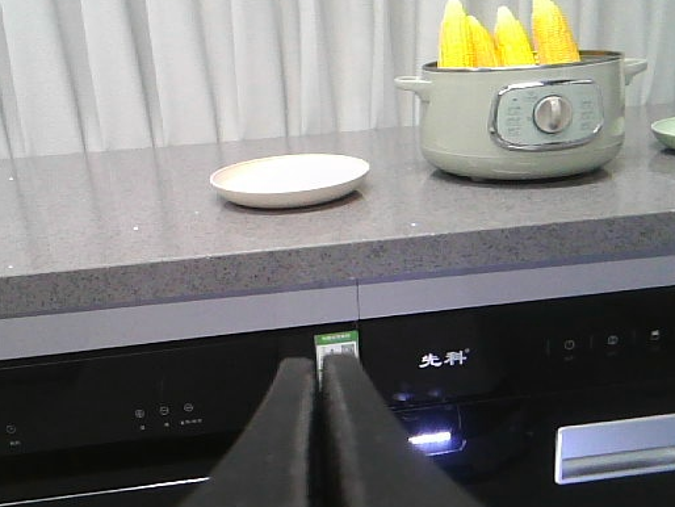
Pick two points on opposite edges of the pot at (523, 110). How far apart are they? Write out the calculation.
True size ≈ 12.3 cm
Edges: (520, 65), (529, 178)
Size in pixels = sqrt((529 - 520)^2 + (178 - 65)^2) = 113 px
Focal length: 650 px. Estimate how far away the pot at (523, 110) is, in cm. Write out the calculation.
Depth = focal length * true size / size in pixels = 650 * 12.3 / 113 = 70.8 cm
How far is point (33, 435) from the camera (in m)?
0.653
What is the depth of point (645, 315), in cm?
68.2
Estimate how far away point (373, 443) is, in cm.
8.6
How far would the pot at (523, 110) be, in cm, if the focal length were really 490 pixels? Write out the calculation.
Depth = focal length * true size / size in pixels = 490 * 12.3 / 113 = 53.3 cm
